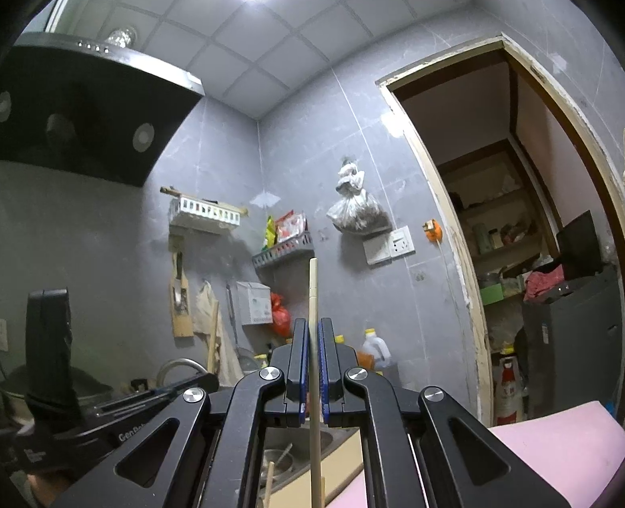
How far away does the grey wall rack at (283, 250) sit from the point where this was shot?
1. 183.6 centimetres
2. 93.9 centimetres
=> 2
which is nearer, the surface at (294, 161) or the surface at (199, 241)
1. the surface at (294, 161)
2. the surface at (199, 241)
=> 2
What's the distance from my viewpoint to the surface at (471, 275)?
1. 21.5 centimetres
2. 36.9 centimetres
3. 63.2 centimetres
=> 3
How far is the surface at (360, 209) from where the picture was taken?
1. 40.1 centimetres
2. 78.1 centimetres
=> 2
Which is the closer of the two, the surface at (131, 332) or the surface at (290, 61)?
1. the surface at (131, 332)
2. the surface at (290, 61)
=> 1
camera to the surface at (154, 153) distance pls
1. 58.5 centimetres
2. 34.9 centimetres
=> 1
